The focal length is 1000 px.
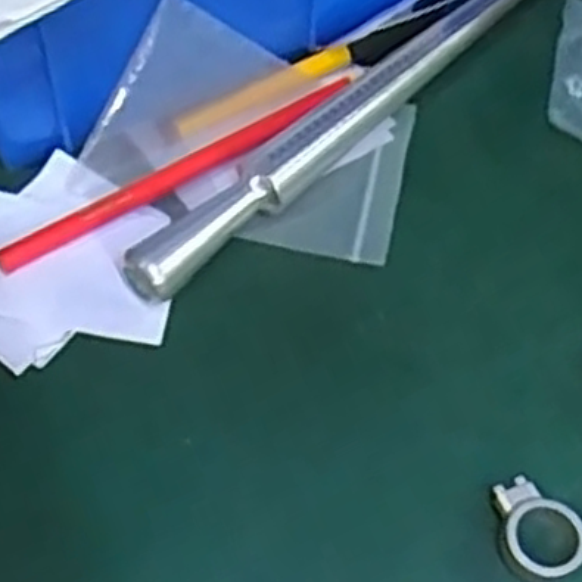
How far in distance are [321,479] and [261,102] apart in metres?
0.161

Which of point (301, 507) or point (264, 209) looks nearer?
point (301, 507)

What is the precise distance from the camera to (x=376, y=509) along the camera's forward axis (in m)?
0.325

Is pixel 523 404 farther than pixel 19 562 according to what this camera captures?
Yes

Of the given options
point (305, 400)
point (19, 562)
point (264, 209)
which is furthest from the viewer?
point (264, 209)

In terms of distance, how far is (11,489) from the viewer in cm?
32.5

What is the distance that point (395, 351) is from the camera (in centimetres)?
35.4

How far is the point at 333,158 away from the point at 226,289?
0.228ft

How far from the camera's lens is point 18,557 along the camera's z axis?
1.023ft

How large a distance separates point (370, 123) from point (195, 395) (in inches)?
5.20

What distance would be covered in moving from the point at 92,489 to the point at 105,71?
154mm

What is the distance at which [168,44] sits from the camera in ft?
1.219

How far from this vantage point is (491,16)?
429 mm

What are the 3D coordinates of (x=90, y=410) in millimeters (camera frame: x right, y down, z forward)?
(-69, 41, 340)

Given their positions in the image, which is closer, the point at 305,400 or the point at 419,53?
the point at 305,400

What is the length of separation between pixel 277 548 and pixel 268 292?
0.095m

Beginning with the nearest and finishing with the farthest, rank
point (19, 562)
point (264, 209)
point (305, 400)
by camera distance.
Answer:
point (19, 562), point (305, 400), point (264, 209)

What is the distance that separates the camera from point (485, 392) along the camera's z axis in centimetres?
34.8

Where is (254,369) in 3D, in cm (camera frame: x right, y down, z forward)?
(-1.3, 2.7, 34.9)

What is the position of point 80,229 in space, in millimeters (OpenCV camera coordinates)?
(-78, -23, 369)

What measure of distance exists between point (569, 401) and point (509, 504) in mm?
50

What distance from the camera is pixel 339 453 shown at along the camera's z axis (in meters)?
0.335

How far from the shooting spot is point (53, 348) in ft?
1.145
